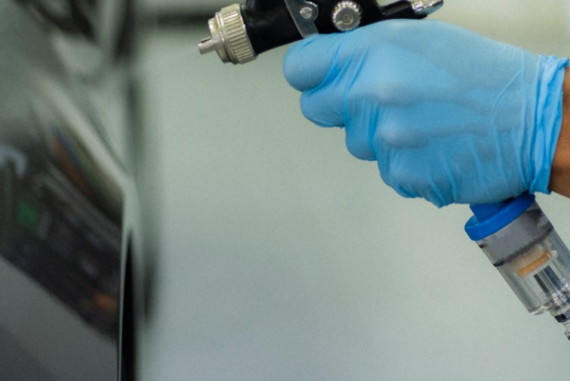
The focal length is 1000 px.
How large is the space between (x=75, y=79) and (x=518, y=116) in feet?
1.69

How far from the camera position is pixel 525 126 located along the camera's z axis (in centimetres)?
74

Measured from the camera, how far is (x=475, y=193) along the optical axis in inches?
29.7

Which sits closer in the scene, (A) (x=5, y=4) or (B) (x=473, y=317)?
(A) (x=5, y=4)

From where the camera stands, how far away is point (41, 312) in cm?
66

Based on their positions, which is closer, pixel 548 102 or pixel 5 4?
pixel 548 102

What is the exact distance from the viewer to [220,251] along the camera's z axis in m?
2.54

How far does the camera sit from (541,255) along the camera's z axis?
2.36 ft

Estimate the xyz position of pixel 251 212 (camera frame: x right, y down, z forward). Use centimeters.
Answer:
(-9, 6, 284)

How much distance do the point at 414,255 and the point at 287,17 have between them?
6.14ft

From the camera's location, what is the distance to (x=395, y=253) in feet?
8.33

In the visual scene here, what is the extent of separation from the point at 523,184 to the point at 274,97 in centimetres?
364

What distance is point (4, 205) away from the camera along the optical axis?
0.68m

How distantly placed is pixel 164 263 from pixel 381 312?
0.57 metres

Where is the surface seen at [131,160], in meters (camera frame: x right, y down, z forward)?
(-0.38, -0.07, 2.45)

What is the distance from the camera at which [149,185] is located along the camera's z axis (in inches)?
106

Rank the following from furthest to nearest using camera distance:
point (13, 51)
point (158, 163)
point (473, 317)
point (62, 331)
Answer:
point (158, 163)
point (473, 317)
point (13, 51)
point (62, 331)

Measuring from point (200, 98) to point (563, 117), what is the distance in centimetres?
363

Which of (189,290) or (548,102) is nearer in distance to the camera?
(548,102)

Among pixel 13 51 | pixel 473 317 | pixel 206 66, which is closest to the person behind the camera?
pixel 13 51

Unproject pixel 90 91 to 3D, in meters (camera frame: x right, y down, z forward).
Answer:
(-0.25, -0.13, 1.27)

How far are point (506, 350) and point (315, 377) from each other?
40 cm

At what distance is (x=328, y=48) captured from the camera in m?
0.73
